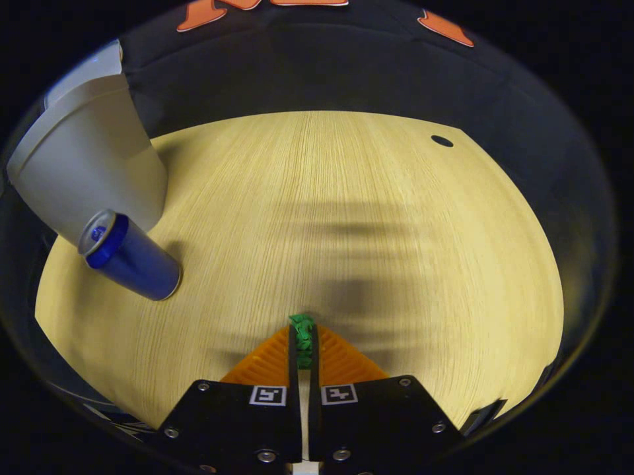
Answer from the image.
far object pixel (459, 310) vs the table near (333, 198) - the table near (333, 198)
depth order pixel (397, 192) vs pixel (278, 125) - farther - pixel (278, 125)
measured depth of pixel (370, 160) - 12.5 inches
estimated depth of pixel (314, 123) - 16.3 inches
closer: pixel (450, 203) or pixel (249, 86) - pixel (450, 203)
